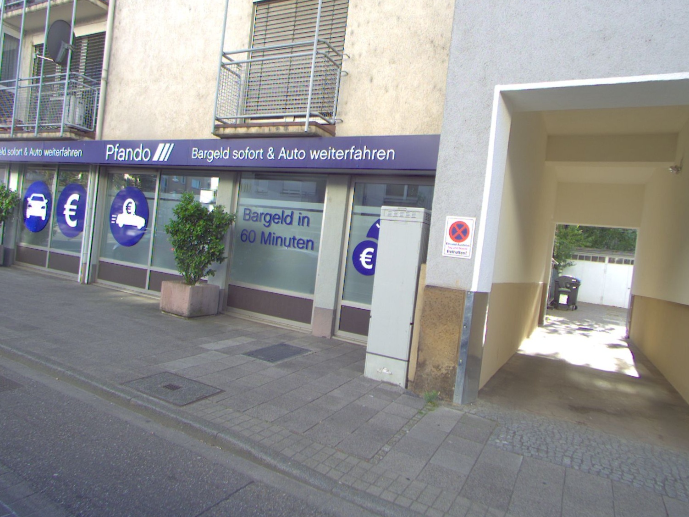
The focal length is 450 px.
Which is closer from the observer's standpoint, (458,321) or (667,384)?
(458,321)

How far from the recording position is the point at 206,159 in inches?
299

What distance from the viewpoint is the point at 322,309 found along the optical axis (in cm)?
696

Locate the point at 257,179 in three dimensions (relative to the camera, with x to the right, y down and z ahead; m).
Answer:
(-1.72, -1.50, 8.92)

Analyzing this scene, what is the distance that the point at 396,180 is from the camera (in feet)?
21.4

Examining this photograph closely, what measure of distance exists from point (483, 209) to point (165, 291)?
522cm

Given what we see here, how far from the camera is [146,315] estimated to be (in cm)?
712

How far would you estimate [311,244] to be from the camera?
717 cm

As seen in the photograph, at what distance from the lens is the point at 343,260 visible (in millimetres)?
6940

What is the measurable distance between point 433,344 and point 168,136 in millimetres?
6666

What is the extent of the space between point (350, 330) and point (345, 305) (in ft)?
1.23

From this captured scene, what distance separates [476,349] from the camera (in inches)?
179

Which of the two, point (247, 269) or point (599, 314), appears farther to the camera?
point (599, 314)

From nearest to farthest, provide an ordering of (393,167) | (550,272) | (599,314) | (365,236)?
1. (393,167)
2. (365,236)
3. (550,272)
4. (599,314)

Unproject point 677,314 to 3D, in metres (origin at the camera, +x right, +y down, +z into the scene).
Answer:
(5.30, 0.85, 7.25)

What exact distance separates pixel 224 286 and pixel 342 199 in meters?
2.69

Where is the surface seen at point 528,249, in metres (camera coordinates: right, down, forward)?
(3.29, -0.15, 8.14)

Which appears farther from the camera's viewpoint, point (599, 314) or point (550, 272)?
point (599, 314)

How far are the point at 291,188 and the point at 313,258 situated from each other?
2.87 meters

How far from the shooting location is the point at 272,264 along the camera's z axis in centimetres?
771

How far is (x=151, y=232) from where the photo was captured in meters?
8.84

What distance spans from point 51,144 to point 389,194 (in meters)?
7.32

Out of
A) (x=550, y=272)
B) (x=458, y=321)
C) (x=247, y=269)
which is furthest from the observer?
(x=550, y=272)
